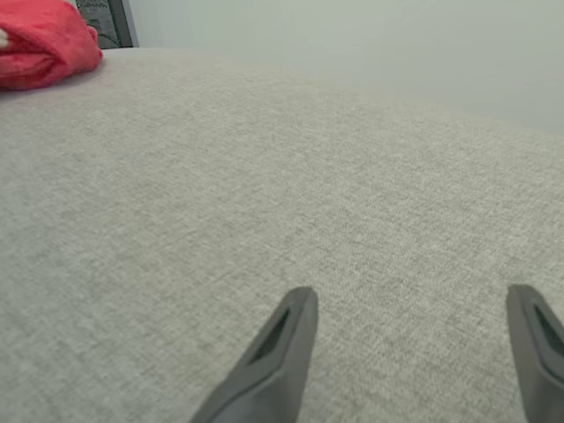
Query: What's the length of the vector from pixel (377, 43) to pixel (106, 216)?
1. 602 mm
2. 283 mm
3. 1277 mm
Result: 1.
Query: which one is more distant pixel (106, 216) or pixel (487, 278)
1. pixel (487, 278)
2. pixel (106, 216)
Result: 2.
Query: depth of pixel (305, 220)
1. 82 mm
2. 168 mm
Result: 2.
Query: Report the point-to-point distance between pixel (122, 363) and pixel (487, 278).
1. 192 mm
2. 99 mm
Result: 2.
